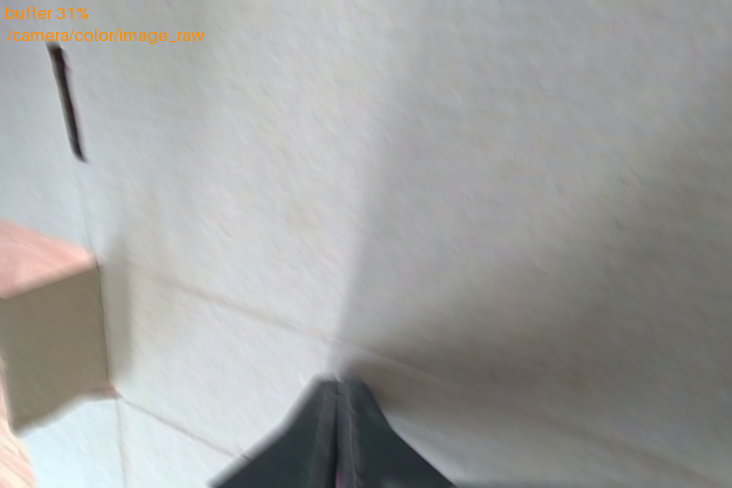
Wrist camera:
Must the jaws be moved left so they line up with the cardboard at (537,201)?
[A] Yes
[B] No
B
